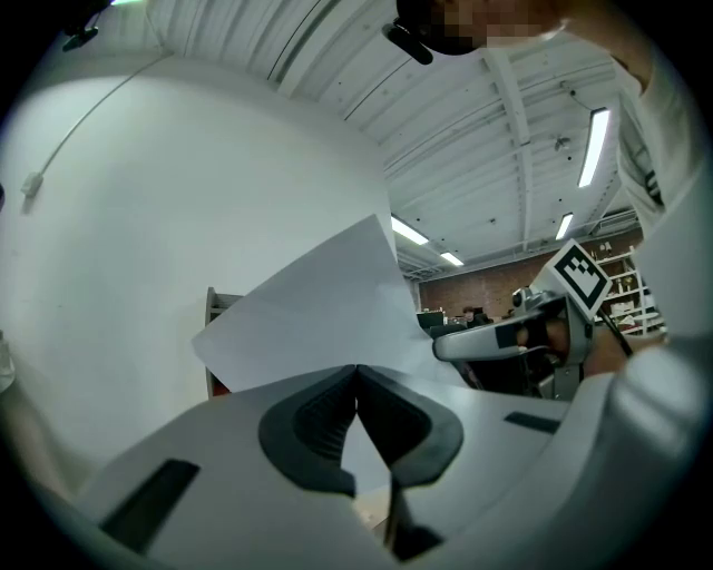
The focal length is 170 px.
Question: How far does the camera sit from the spot at <471, 283>? Use metres. Answer in a sentence.
Answer: The z-distance from the camera to the spot at <471, 283> is 4.27 m.

Question: Say which is more distant from the camera: the spot at <413, 214> or the spot at <469, 297>. Answer in a sentence.
Answer: Given the spot at <413, 214> and the spot at <469, 297>, the farther one from the lens is the spot at <469, 297>.

Question: Can you tell if the spot at <291, 209> is more than 1 m away from the camera?
Answer: No

Question: depth of the spot at <423, 305> relative to the spot at <289, 261>, how much more
Use metres. Answer in a sentence.
Answer: Along the optical axis, the spot at <423, 305> is offset behind the spot at <289, 261> by 4.43 m.

